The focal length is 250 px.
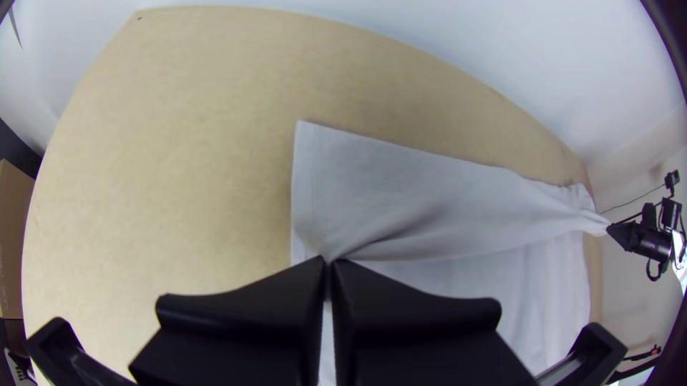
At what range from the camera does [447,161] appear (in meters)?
0.218

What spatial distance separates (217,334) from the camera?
1.60 inches

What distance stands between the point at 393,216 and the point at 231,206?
114 mm

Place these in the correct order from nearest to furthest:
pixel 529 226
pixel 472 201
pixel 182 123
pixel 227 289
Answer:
1. pixel 227 289
2. pixel 182 123
3. pixel 472 201
4. pixel 529 226

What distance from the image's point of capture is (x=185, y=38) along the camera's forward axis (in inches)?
7.70

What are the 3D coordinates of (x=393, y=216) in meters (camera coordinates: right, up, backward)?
(0.048, -0.015, -0.174)

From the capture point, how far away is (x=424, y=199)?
0.187 meters

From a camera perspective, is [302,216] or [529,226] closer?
[302,216]

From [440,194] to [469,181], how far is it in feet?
0.155

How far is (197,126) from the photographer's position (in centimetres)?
17.2

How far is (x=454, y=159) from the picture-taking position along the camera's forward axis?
0.226m

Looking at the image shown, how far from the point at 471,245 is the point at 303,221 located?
16.0 cm

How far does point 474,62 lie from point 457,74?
7.6cm

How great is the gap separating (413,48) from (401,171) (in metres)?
0.225

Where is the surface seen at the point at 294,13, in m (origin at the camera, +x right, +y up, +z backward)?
(-0.042, 0.232, -0.249)

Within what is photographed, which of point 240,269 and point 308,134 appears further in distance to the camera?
point 308,134

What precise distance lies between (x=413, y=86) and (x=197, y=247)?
27.2 centimetres

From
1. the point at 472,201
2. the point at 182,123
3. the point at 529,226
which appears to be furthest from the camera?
the point at 529,226

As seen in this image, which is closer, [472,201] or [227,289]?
[227,289]

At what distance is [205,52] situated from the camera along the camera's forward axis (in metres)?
0.196

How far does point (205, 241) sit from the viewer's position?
0.150 metres

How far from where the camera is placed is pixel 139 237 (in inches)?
5.32

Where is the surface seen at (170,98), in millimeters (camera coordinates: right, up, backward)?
(-137, 86, -172)
